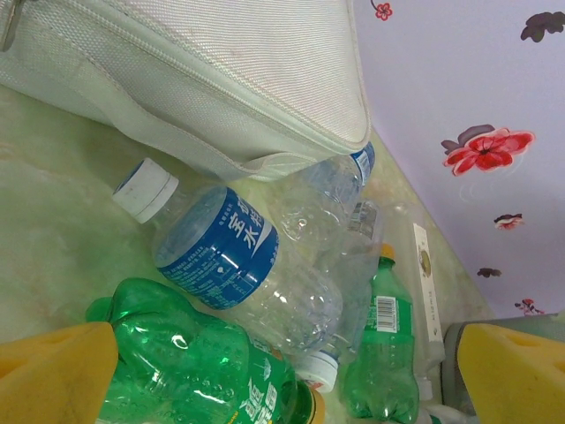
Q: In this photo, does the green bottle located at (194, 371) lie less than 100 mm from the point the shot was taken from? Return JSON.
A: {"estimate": false}
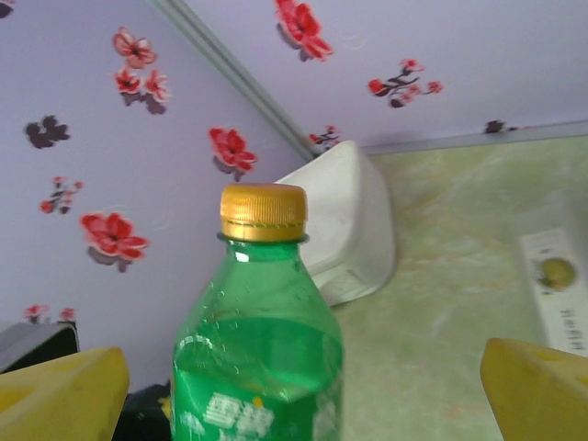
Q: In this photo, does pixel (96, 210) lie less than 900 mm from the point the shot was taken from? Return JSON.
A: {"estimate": true}
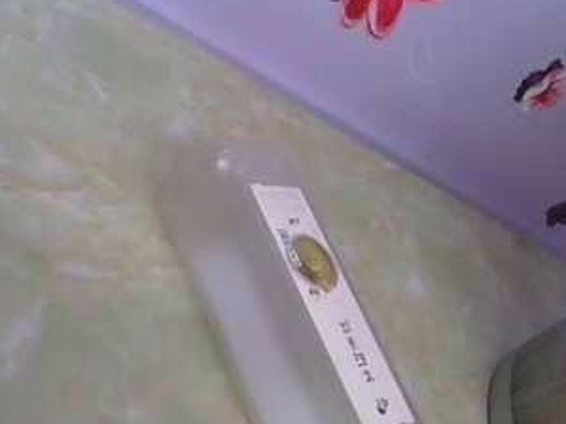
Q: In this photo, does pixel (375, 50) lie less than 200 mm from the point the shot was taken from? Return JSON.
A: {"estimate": false}
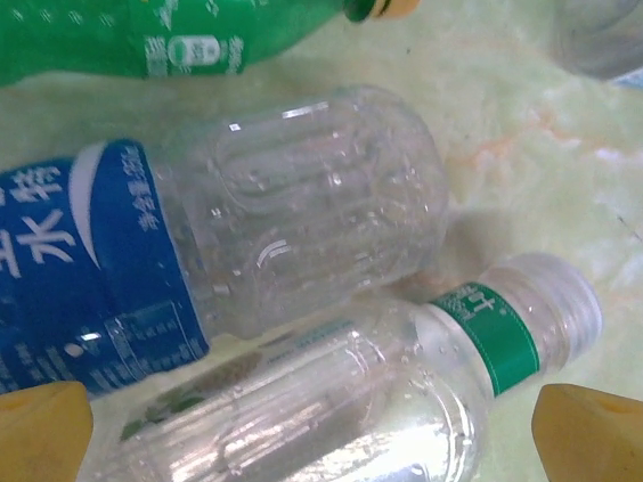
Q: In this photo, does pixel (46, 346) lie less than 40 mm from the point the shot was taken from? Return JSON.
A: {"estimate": false}
